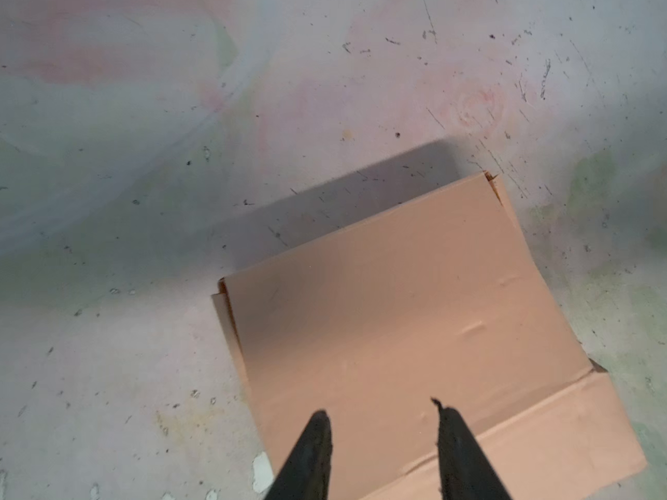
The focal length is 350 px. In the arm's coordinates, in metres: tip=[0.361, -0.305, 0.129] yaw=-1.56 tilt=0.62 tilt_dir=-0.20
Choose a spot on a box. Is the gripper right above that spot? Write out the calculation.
Box: at (404, 310)
Spot straight below the gripper: (365, 358)
Error right in the picture ~ 0.018 m
Error up in the picture ~ 0.020 m
Picture right, in the arm's axes = (cos(yaw), sin(yaw)) = (cos(-1.56), sin(-1.56)) = (0.011, -1.000)
Picture up, in the arm's axes = (-sin(yaw), cos(yaw)) = (1.000, 0.011)
Move = error right * picture right + error up * picture up = 0.018 * (0.011, -1.000) + 0.020 * (1.000, 0.011) = (0.020, -0.018) m
New position = tip + move = (0.361, -0.305) + (0.020, -0.018) = (0.381, -0.323) m
Length of the move = sqrt(0.020**2 + (-0.018)**2) = 0.027 m
Lined up (within 0.02 m)? 0.027 >= 0.02, so no
